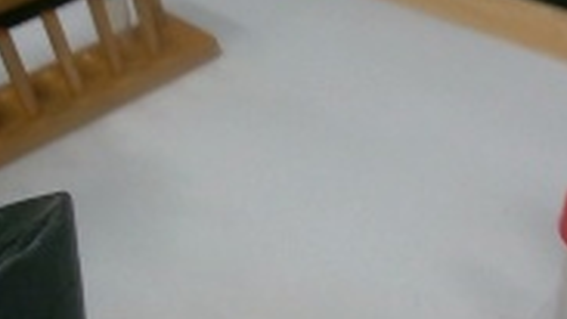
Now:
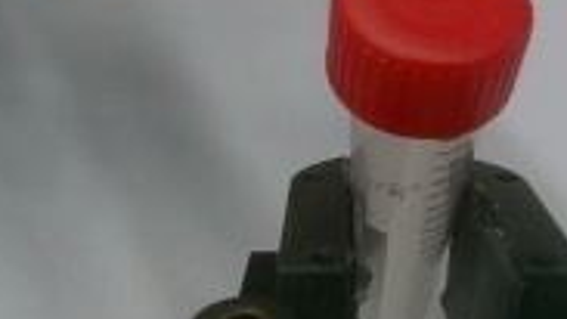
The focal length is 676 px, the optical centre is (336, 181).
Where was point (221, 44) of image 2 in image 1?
out of view
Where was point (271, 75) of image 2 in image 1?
hidden
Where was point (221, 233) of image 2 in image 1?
out of view
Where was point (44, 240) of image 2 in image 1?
out of view
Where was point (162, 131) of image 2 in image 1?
out of view
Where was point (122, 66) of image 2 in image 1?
out of view
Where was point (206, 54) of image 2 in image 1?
out of view
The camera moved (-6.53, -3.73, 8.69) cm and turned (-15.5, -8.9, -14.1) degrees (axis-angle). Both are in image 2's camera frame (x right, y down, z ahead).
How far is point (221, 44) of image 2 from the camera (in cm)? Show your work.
Match in image 1: out of view, so can't triangulate
Depth by eye ≈ 27.9 cm
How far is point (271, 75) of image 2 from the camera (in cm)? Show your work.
Match in image 1: hidden, so can't triangulate
Depth by eye ≈ 26.8 cm
